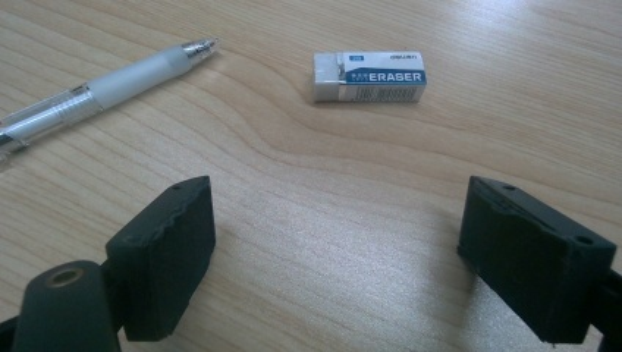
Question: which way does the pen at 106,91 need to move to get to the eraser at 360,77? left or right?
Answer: Right.

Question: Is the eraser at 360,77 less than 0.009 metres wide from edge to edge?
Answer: No.

